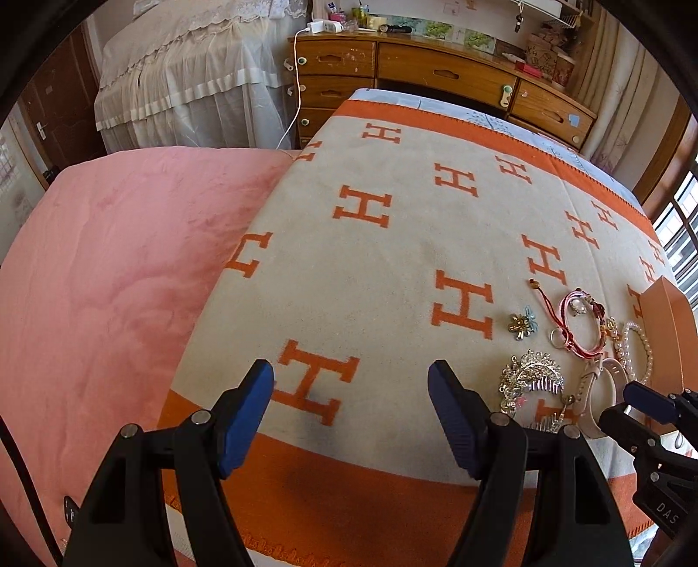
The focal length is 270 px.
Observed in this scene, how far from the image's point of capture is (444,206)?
22.1cm

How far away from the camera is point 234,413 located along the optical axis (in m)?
0.077

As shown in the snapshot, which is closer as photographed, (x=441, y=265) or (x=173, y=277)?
(x=441, y=265)

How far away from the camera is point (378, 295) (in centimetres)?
17.8

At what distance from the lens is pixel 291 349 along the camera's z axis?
16.0 centimetres

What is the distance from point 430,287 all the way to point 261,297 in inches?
4.58

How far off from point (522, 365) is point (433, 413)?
66 millimetres

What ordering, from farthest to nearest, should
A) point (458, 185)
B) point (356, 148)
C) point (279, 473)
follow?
point (356, 148) → point (458, 185) → point (279, 473)

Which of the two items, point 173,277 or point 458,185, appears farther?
point 173,277

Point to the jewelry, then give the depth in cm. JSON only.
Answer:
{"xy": [531, 379], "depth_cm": 13.8}

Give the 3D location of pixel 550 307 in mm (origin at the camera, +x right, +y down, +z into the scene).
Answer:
(165, 9, 171)

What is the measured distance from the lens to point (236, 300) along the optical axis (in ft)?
0.577

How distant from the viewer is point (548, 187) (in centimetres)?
25.2

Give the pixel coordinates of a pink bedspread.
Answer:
(109, 283)

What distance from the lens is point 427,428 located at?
0.446 feet

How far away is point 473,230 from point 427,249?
52 millimetres

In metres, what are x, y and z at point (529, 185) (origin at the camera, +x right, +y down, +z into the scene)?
(0.221, -0.134, 0.249)

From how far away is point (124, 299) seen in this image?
326mm

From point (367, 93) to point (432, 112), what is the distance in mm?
129
